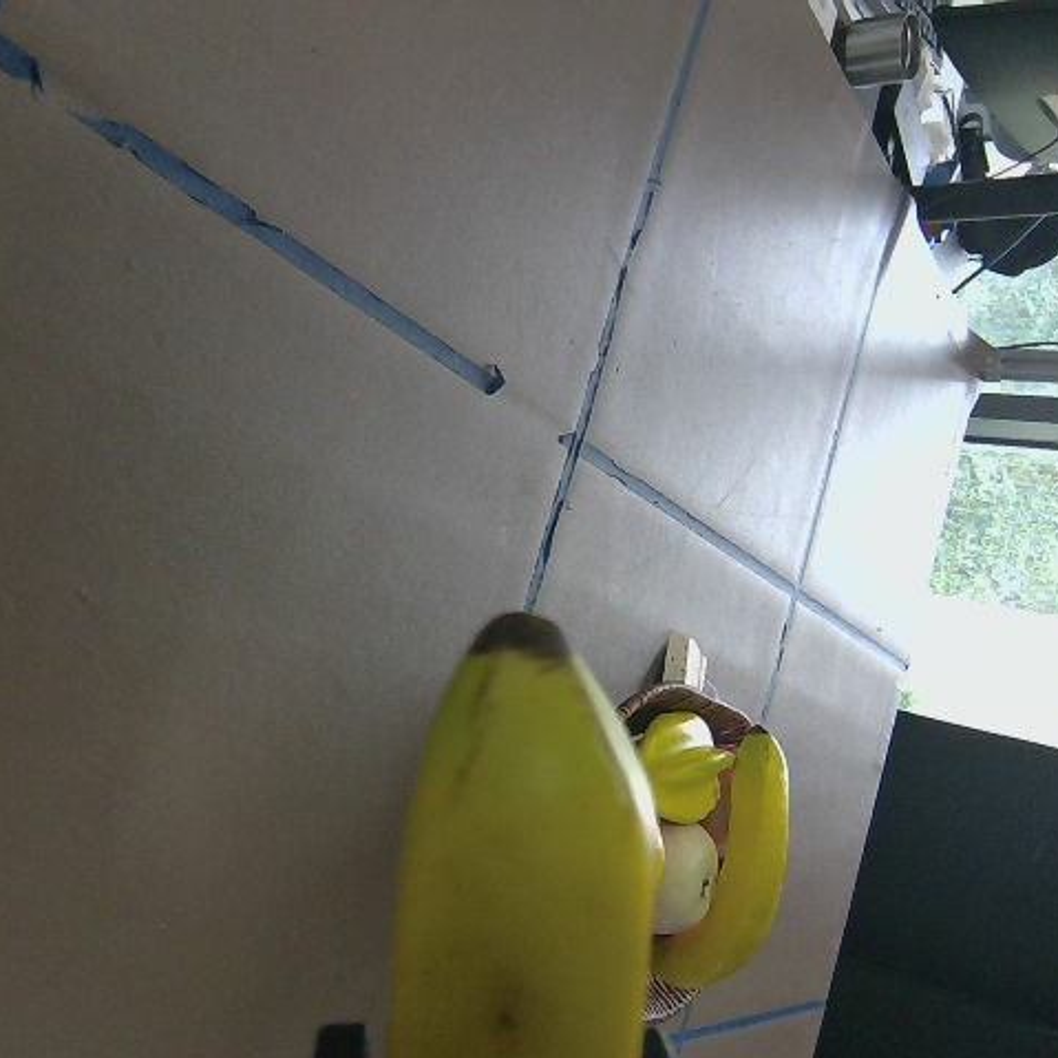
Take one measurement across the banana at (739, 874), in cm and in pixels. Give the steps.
Physical size ≈ 15.9 cm
Edges: (692, 988), (786, 762)
Apparent size = √((786 − 692)² + (988 − 762)²) = 245 px
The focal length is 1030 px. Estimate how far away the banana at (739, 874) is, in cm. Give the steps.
Distance = focal length × physical size / apparent size = 1030 × 15.9 / 245 = 66.8 cm
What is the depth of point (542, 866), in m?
0.139
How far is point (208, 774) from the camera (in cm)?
44.6
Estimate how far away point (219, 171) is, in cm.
40.5
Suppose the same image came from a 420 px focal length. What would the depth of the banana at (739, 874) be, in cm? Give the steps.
Distance = focal length × physical size / apparent size = 420 × 15.9 / 245 = 27.3 cm
